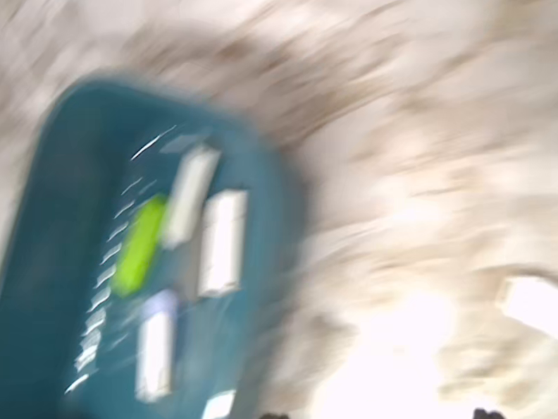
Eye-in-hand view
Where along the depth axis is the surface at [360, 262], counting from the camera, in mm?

Roughly 267 mm from the viewpoint.

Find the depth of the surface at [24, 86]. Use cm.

It's 42.6 cm away.

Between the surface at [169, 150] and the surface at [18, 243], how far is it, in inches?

Close to 3.8 in.

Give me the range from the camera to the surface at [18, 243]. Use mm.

The surface at [18, 243] sits about 316 mm away.

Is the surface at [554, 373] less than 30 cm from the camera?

Yes

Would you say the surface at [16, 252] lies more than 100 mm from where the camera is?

Yes

